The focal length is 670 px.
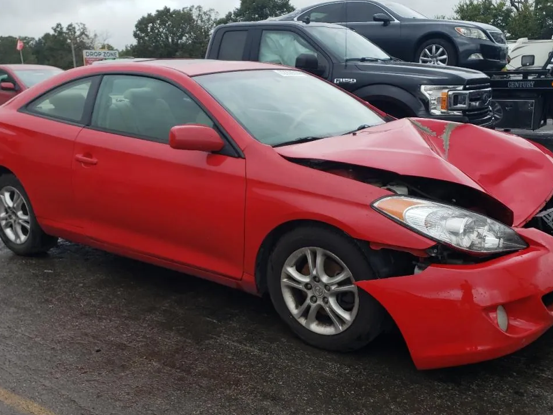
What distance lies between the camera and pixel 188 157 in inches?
155

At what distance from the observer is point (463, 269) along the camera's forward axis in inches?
117

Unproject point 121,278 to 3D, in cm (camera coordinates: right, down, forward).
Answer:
(-110, 50, 477)

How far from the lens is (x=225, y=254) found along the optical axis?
12.5 ft

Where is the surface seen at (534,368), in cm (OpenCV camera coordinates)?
(125, 78, 325)

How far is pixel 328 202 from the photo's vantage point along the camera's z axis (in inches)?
131

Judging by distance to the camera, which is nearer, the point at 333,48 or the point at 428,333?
the point at 428,333

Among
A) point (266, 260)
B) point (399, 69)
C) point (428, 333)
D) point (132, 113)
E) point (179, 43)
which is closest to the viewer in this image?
point (428, 333)

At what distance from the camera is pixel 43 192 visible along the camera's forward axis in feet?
15.9

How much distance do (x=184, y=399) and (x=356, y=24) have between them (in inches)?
357

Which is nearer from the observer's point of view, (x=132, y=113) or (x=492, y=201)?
(x=492, y=201)

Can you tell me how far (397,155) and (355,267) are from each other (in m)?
0.64

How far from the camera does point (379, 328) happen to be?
3.27 metres

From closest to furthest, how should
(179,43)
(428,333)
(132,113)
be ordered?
1. (428,333)
2. (132,113)
3. (179,43)

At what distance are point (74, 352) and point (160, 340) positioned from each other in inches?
18.2

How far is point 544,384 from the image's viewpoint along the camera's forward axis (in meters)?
3.10

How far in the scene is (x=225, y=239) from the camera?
3.78 meters

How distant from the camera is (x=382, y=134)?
12.8 ft

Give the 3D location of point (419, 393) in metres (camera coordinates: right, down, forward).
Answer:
(0.66, 0.86, 3.07)

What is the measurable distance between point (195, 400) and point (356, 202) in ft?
3.95

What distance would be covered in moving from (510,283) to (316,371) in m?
1.02

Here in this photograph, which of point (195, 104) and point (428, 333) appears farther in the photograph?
point (195, 104)

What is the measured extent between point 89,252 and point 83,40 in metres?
61.1
